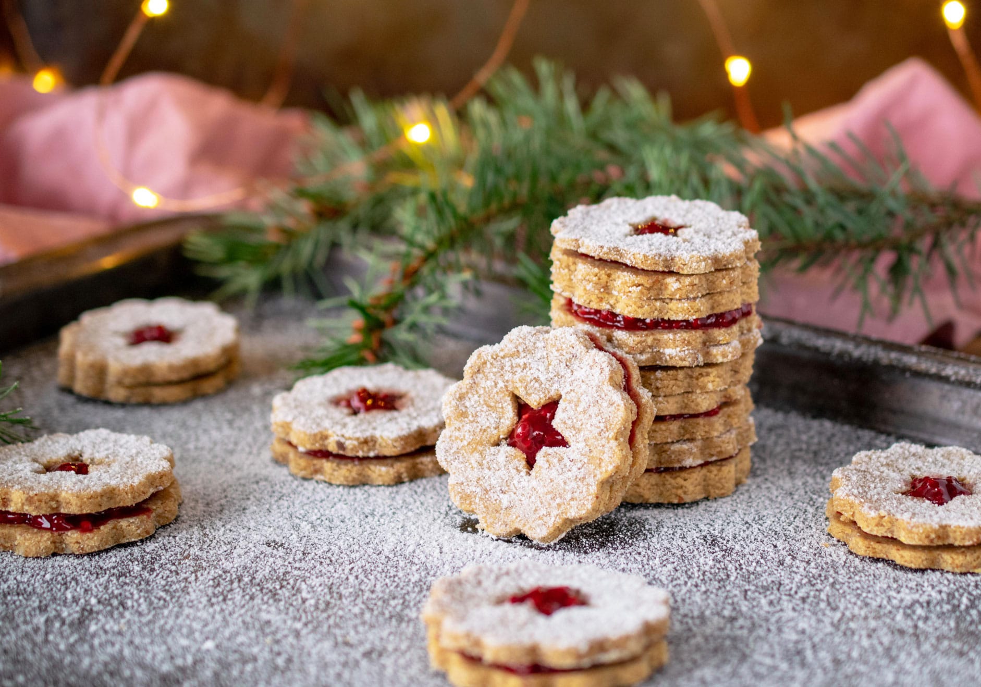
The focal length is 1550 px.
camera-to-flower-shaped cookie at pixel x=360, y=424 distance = 19.2 inches
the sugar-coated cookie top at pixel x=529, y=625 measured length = 2.4 inches
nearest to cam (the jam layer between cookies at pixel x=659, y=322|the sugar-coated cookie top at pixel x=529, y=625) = The sugar-coated cookie top
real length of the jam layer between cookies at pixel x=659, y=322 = 2.1 inches
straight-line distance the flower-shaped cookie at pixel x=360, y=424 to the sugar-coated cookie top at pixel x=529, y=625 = 4.9 inches
